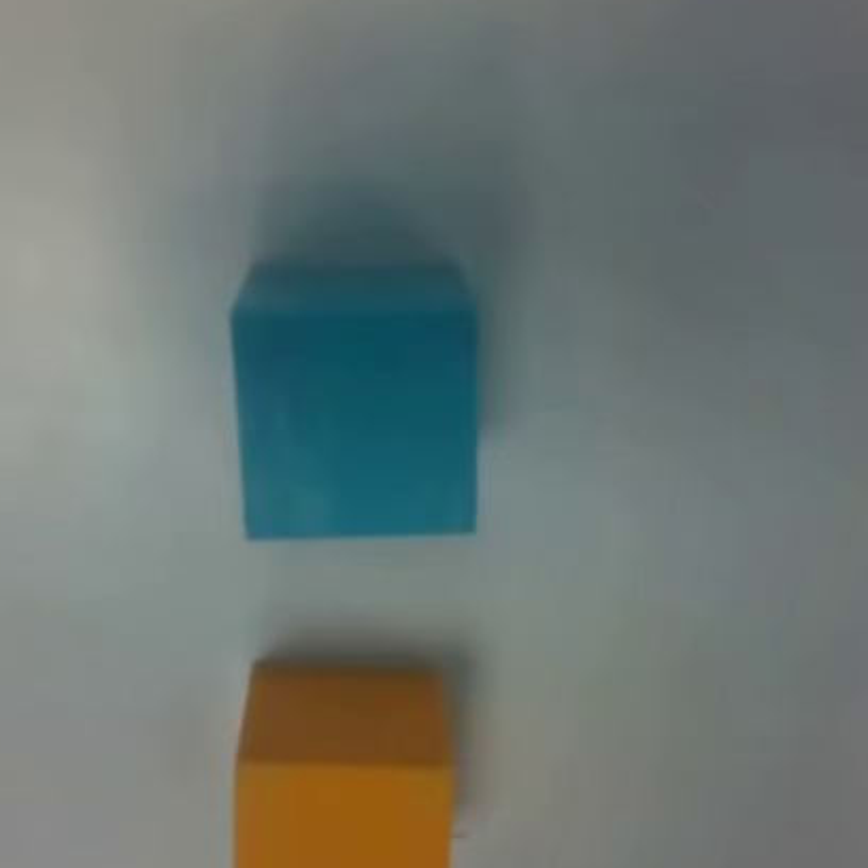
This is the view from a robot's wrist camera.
Input: need width of the matte blue cube located at (356, 358)
Output: approx. 4 cm
